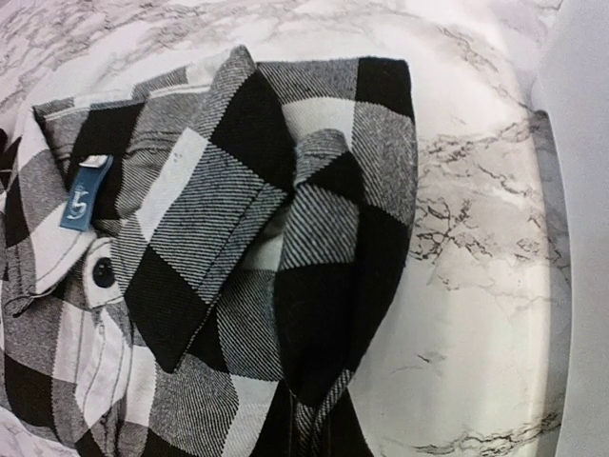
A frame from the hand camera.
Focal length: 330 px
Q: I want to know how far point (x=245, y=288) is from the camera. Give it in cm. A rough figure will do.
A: 9 cm.
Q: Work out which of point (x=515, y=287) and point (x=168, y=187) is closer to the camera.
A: Point (x=168, y=187).
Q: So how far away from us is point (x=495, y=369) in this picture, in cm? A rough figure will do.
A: 13 cm.
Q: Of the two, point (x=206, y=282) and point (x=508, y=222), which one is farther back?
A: Point (x=508, y=222).
